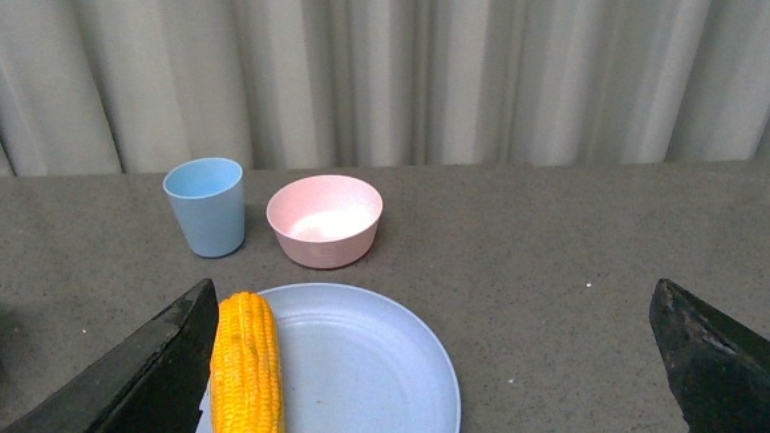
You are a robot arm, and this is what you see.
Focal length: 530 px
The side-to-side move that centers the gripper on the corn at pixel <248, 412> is 0.09 m left.
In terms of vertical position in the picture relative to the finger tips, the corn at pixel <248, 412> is further down.
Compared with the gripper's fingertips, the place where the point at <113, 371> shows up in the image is lower.
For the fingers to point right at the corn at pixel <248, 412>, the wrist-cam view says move down.
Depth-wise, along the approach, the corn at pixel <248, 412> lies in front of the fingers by 0.14 m.
